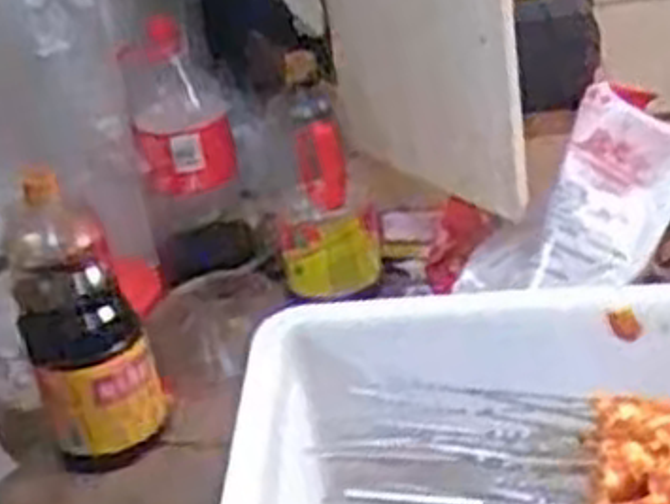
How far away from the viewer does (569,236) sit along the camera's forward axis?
1.244 metres

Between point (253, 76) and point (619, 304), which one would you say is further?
point (253, 76)

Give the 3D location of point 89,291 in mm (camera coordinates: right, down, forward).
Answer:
(-214, 35, 1160)

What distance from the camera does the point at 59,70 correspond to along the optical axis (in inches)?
50.49

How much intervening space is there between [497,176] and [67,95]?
44.0cm

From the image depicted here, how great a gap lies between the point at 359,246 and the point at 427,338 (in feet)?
2.272

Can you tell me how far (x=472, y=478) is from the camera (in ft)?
2.254

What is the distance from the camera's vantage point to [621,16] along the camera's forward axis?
1.368m

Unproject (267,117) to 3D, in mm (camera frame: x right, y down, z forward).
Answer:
(-71, -142, 1386)

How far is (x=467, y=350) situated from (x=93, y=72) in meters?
0.713

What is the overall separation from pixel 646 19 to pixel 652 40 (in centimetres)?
2.5

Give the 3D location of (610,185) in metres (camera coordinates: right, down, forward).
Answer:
(0.264, -0.063, 1.234)

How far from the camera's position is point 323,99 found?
52.27 inches

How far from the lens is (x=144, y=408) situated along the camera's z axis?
1.187 m

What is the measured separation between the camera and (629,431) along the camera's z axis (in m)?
0.652

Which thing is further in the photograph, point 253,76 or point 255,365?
point 253,76

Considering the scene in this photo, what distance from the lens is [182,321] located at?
4.513 ft

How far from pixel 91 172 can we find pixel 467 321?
0.718 meters

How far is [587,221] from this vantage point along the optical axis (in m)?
1.245

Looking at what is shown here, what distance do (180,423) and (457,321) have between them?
557mm
